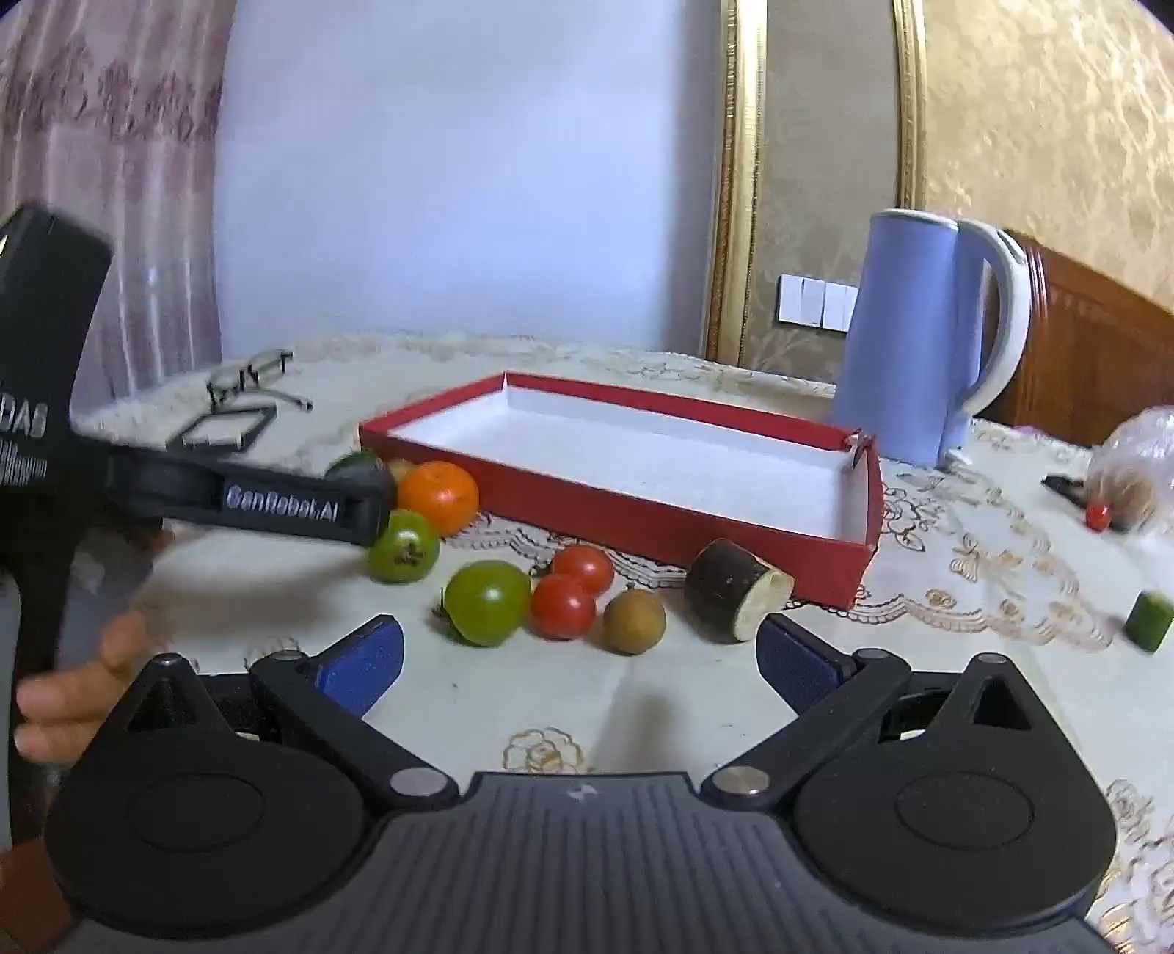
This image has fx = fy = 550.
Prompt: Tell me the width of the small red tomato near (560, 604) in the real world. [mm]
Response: 26 mm

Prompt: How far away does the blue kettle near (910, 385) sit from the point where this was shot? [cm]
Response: 42.1 cm

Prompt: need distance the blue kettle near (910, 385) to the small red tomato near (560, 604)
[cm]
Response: 39.2 cm

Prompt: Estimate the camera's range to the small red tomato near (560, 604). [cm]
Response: 21.6 cm

